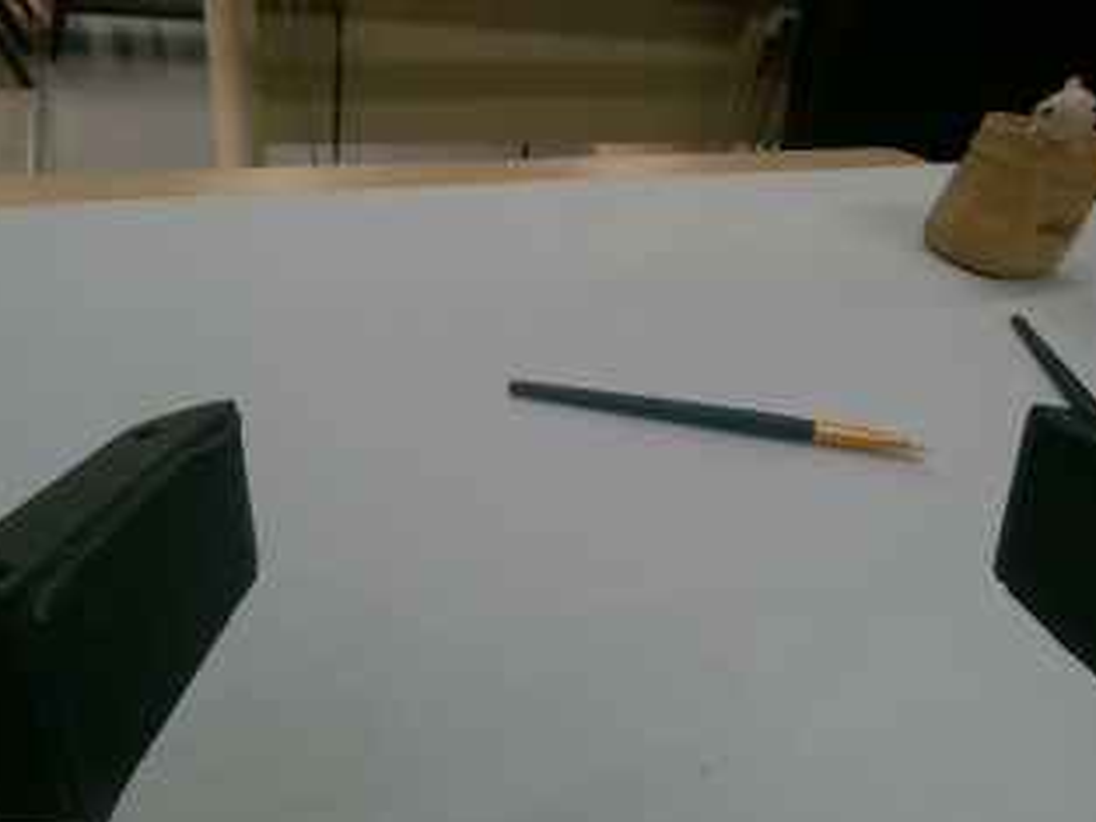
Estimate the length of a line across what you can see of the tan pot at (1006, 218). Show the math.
True size ≈ 7.4 cm
Opposite edges: (963, 160), (1079, 225)
Size in pixels = sqrt((1079 - 963)^2 + (225 - 160)^2) = 133 px
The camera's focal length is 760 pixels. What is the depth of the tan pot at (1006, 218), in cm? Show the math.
Distance = focal length * true size / size in pixels = 760 * 7.4 / 133 = 42.3 cm
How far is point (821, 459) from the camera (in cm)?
26.6
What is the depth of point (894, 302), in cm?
38.7
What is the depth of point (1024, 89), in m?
1.039
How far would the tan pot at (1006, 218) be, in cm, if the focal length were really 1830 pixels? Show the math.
Distance = focal length * true size / size in pixels = 1830 * 7.4 / 133 = 101.8 cm
